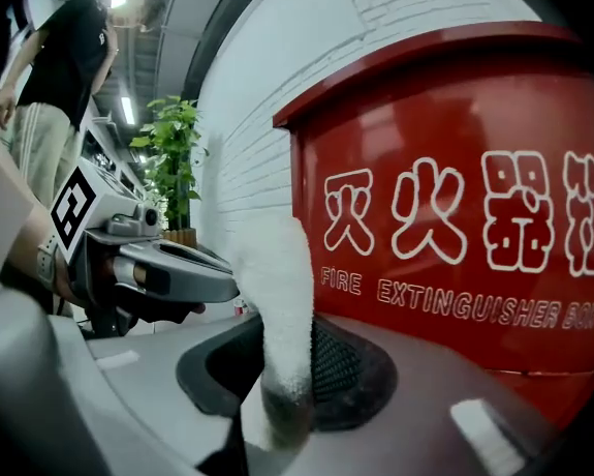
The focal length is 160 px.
Find the distance between the cloth @ x=272, y=286 and the camera. I need it in cm.
Somewhere near 8.3 cm.
need distance the cloth @ x=272, y=286 to point x=247, y=208
I need it in cm.
Roughly 73.8 cm in a straight line.
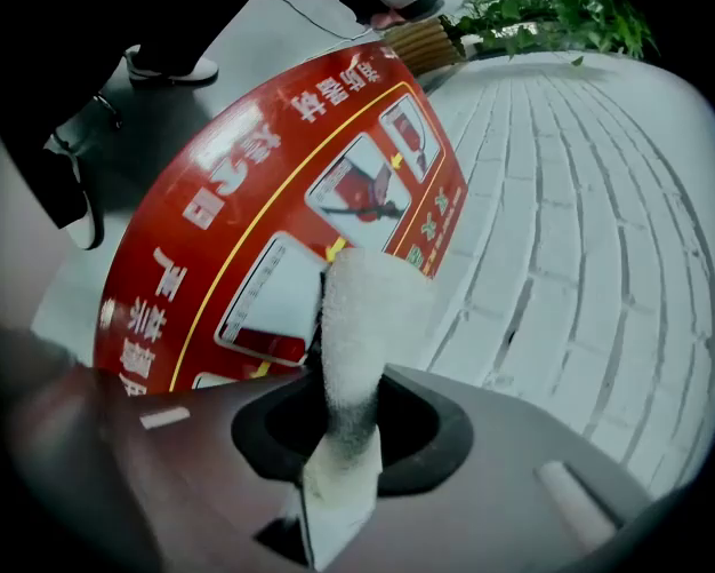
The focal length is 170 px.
Find the distance between point x=295, y=200 and the camera. I need it in cm.
Somewhere near 8.4 cm.
need distance the white cloth @ x=364, y=325 to point x=295, y=200
I need it in cm.
Roughly 7.6 cm in a straight line.
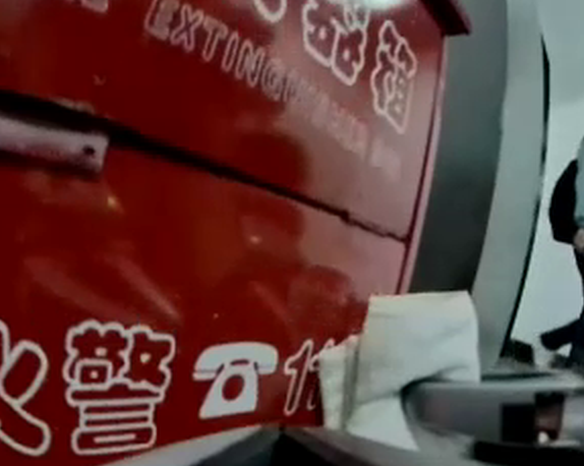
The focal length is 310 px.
Find the distance between point x=180, y=153 and the camera. I need it in cm.
Somewhere near 11.3 cm.
need distance point x=173, y=408 to point x=180, y=153
I need it in cm.
Roughly 11.1 cm in a straight line.
